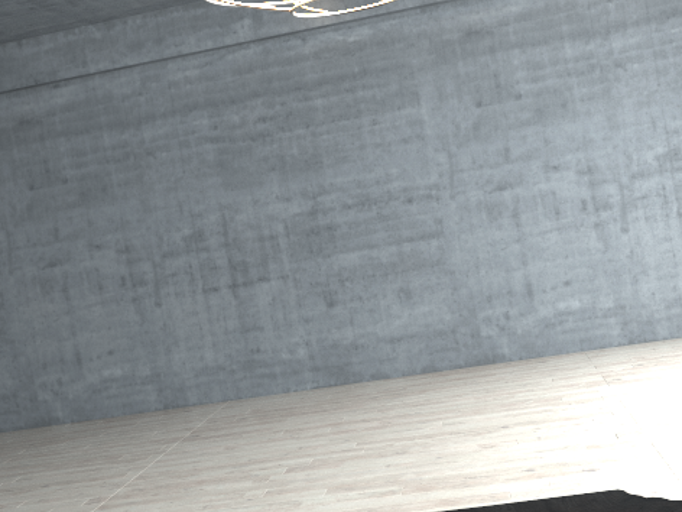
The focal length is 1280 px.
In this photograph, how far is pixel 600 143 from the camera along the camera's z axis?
44.6ft

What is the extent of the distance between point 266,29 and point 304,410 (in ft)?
13.5

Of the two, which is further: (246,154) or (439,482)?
(246,154)

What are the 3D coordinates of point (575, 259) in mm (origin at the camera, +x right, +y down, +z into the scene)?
(2404, 43, 13665)

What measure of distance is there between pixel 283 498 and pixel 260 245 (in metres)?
5.85

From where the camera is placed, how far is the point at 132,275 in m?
14.2

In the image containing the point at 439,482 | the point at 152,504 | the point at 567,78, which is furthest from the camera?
the point at 567,78

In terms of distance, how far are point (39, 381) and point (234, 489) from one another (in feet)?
19.7

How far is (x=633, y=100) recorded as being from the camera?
13.5 metres

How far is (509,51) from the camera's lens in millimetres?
13653

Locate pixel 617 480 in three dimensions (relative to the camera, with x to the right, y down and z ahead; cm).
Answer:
(157, 129, 757)

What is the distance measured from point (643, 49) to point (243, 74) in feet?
13.5

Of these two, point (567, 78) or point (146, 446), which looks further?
point (567, 78)

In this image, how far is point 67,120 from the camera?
46.4 ft

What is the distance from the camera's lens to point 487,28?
538 inches

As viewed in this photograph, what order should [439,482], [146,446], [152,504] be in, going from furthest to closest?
[146,446] → [152,504] → [439,482]

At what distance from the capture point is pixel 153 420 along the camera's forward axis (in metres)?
13.4

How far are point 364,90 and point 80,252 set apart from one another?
11.9 feet

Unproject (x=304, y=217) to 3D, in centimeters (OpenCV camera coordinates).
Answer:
(-40, -41, 1393)

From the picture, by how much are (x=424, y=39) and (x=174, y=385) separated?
461 cm

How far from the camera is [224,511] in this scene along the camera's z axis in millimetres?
8263

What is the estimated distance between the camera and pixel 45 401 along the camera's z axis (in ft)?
47.0

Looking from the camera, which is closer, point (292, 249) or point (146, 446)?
point (146, 446)
